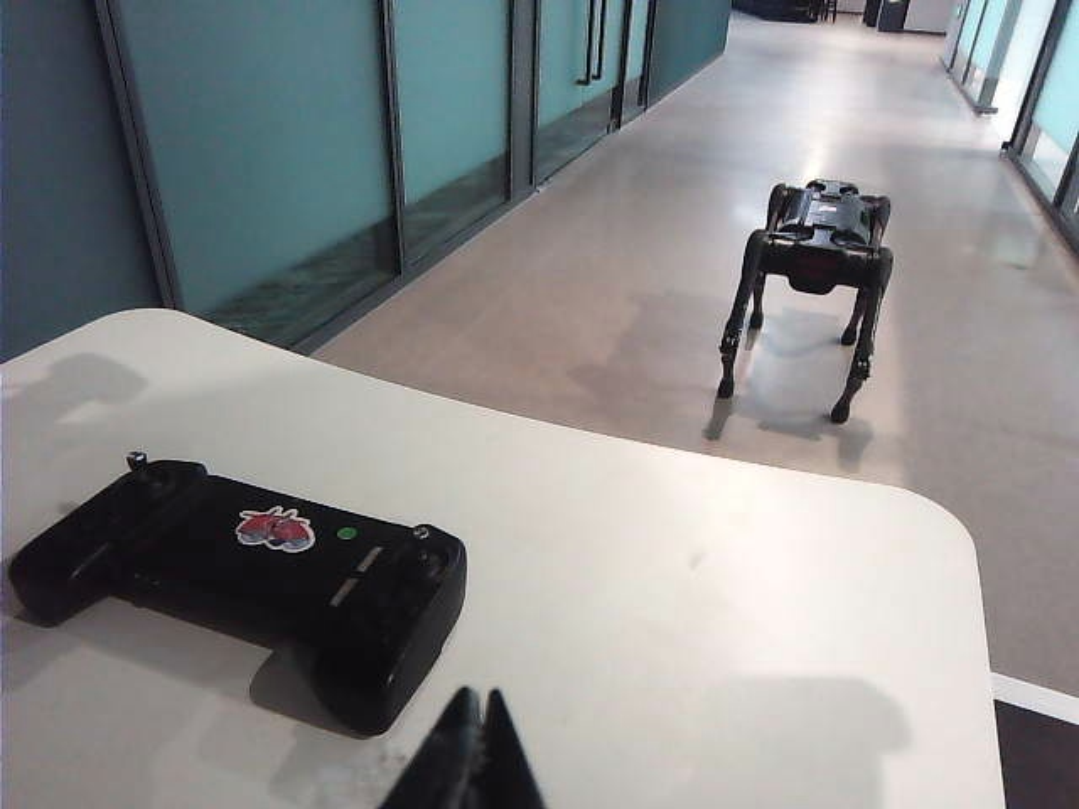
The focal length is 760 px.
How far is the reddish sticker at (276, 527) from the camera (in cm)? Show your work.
Physical span: about 4.3 cm
Endpoints: (242, 521), (315, 535)
Span in the image = sqrt((315 - 242)^2 + (535 - 521)^2) = 74 px
Depth = focal length * physical span / span in the image = 760 * 4.3 / 74 = 44.2 cm
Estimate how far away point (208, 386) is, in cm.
60.4
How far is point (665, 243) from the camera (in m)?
3.037
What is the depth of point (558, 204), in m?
3.418
